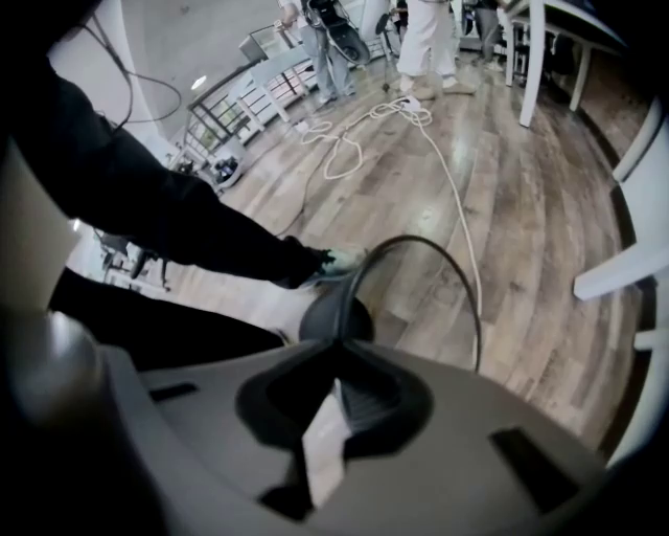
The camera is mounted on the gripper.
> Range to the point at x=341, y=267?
~45.2 centimeters
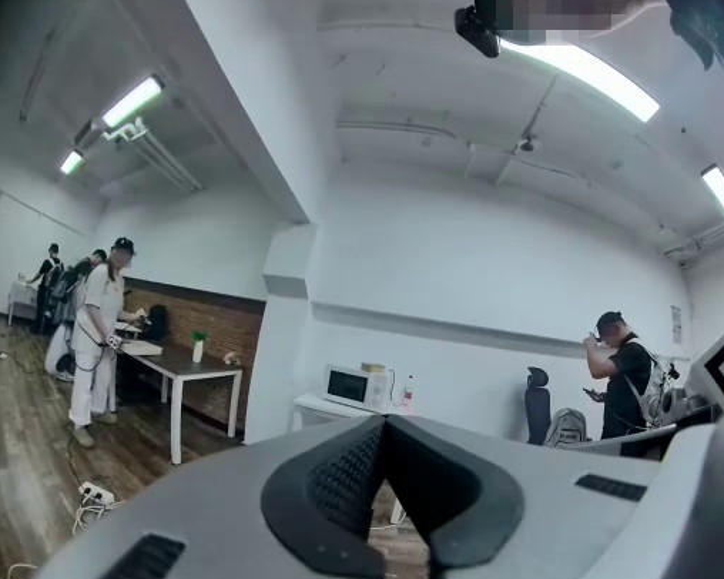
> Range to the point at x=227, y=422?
~182.6 centimeters
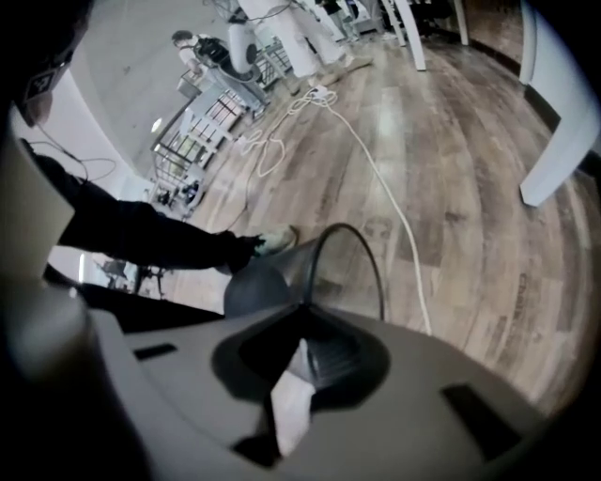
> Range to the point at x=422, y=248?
~25.7 centimeters
